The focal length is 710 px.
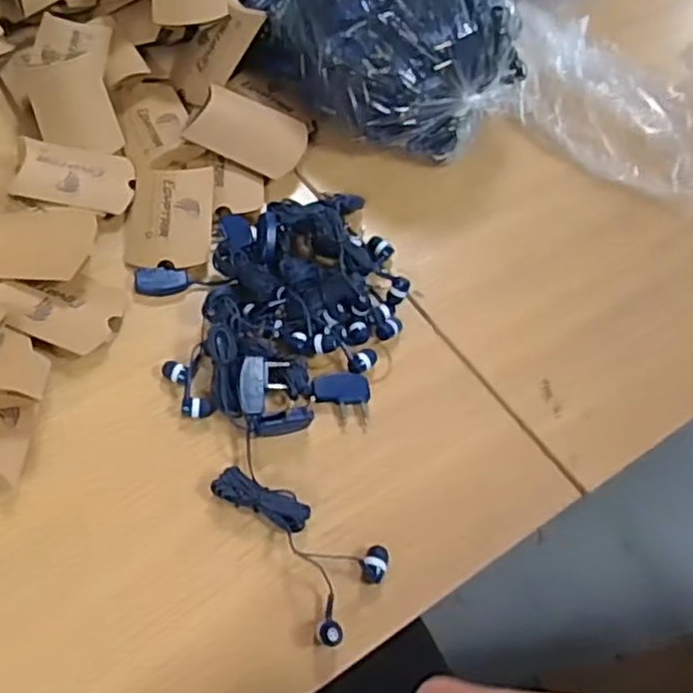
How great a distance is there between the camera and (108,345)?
428 millimetres

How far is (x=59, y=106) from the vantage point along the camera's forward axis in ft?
1.62

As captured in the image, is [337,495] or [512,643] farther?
[512,643]

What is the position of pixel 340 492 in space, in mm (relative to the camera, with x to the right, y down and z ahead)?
(-6, 82, 412)

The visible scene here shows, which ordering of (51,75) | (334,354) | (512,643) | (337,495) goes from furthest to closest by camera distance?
(512,643)
(51,75)
(334,354)
(337,495)

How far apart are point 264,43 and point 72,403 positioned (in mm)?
319

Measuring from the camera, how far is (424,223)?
520mm

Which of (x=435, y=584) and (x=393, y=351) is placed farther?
(x=393, y=351)

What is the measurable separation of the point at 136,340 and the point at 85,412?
0.06m

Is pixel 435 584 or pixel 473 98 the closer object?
pixel 435 584

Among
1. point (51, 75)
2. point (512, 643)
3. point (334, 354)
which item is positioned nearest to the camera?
point (334, 354)

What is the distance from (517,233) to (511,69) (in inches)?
4.72

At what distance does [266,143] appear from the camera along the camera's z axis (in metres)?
0.51

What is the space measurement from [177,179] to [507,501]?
0.984 feet

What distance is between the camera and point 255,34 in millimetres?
521

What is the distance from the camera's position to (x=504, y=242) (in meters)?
0.53

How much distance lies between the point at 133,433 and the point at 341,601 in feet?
0.48

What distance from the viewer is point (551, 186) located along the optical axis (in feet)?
1.87

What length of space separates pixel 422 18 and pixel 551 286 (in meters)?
0.20

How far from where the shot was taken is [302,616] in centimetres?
37.7

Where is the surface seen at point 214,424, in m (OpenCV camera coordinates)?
(-0.080, 0.046, 0.417)

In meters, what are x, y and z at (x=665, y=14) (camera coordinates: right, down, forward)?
(0.367, -0.394, 0.881)

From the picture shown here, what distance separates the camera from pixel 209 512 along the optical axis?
391 mm
